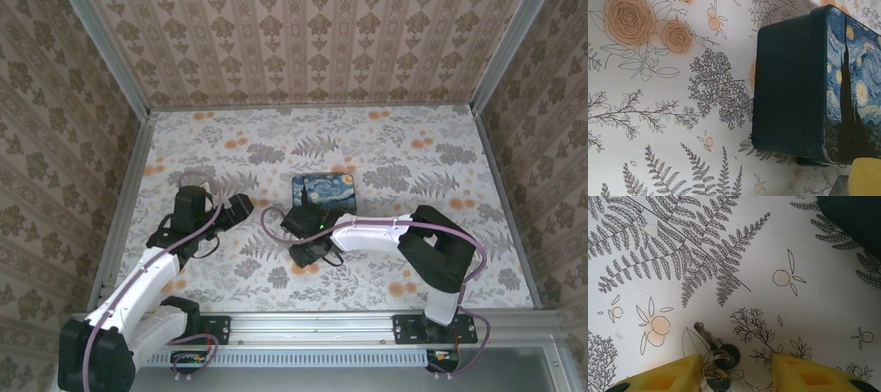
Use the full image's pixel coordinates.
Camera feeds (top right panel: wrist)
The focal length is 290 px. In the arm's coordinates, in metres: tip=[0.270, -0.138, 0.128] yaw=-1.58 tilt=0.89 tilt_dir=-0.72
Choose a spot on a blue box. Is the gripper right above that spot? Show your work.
Blue box: pixel (831, 88)
Going straight down, the gripper lands at: (590, 148)
Error right in the image ~ 0.158 m
Error up in the image ~ 0.039 m
Image right, in the arm's axes = (cos(yaw), sin(yaw)) = (cos(-1.58), sin(-1.58)) = (-0.009, -1.000)
Image up, in the arm's axes = (-sin(yaw), cos(yaw)) = (1.000, -0.009)
Move = error right * image right + error up * image up = 0.158 * (-0.009, -1.000) + 0.039 * (1.000, -0.009) = (0.038, -0.158) m
New position = tip + move = (0.270, -0.138) + (0.038, -0.158) = (0.308, -0.296) m
Length of the move = sqrt(0.038**2 + (-0.158)**2) = 0.163 m
Lined up (within 0.02 m)? 0.163 >= 0.02, so no
